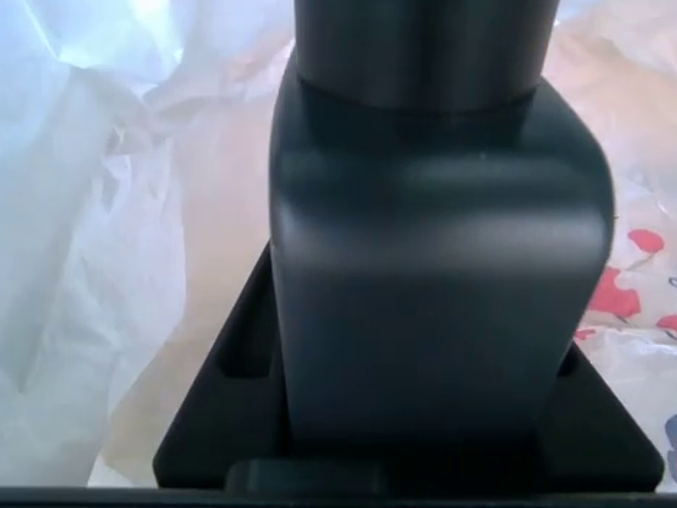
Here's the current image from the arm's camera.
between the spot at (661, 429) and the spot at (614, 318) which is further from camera the spot at (614, 318)
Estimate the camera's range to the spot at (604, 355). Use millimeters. approx. 188 mm
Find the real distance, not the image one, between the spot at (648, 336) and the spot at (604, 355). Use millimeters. approx. 26 mm
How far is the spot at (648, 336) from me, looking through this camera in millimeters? approx. 196 mm
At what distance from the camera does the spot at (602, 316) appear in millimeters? approx. 207 mm
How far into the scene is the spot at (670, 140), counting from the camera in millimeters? approx. 205 mm
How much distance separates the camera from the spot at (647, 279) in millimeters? approx. 222 mm
